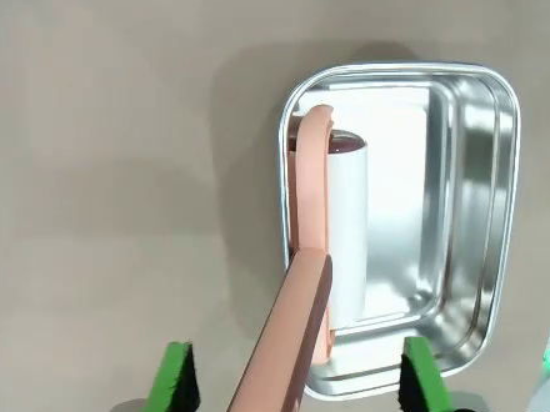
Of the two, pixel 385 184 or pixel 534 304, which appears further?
pixel 534 304

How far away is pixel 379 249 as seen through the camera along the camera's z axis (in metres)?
0.282

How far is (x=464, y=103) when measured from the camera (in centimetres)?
24.5

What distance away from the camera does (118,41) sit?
0.712ft

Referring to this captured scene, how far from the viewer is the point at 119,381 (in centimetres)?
27.9

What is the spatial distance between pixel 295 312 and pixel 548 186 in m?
0.240

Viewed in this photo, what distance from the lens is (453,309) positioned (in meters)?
0.284

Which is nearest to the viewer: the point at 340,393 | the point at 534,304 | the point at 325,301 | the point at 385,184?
the point at 325,301

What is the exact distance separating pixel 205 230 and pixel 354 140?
0.324ft

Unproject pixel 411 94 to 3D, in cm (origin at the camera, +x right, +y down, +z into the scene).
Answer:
(7.9, -6.6, 25.1)

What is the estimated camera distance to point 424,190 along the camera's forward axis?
27.4 cm

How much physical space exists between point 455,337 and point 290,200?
15.5 centimetres

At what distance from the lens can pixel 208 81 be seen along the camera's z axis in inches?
9.14

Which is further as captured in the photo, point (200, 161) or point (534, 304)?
point (534, 304)

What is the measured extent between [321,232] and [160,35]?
130 mm

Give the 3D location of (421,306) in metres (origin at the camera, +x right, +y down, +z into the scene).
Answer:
(0.102, 0.069, 0.299)

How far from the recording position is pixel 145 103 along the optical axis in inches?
9.04

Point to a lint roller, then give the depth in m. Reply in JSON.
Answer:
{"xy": [345, 229], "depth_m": 0.218}
